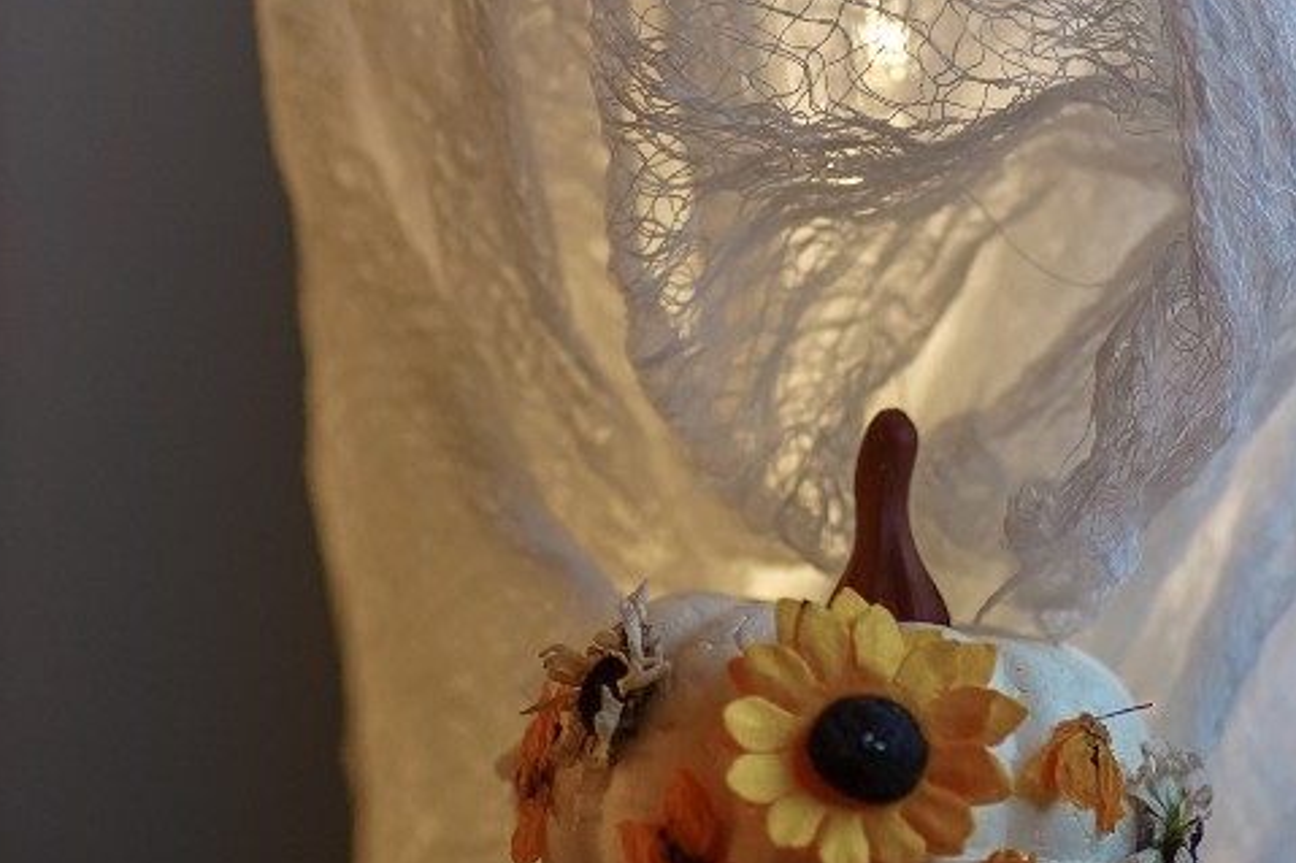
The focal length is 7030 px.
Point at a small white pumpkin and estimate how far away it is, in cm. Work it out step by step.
Position in the image: (837, 815)
Endpoints: (515, 777), (1143, 850)
Size in the image = sqrt((1143 - 515)**2 + (850 - 777)**2) = 632 px
Physical size ~ 7.4 cm
Depth = focal length * physical size / size in the image = 7030 * 7.4 / 632 = 82.3 cm
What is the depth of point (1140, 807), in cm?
83.4
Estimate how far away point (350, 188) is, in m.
0.898
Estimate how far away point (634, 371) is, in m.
0.862
